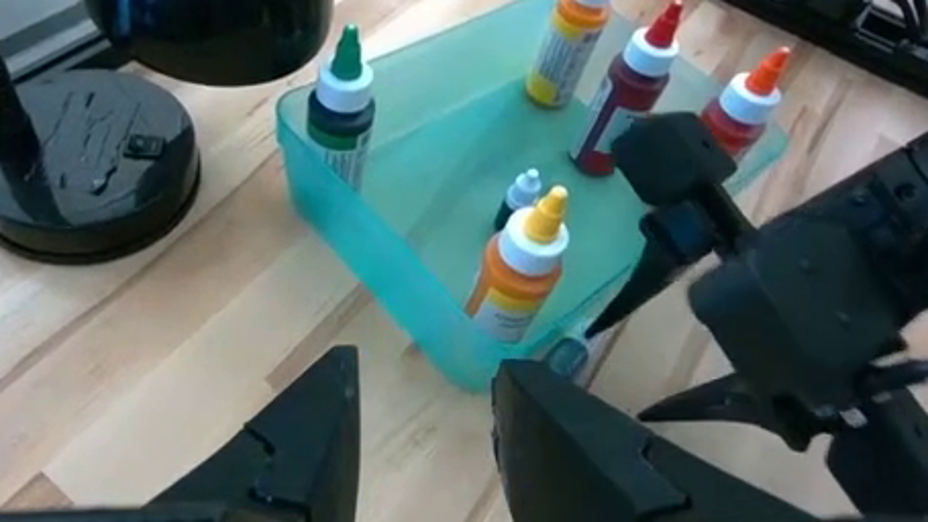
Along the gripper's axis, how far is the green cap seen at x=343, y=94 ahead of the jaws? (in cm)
Approx. 23.6 centimeters.
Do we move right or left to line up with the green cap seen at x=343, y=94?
Left!
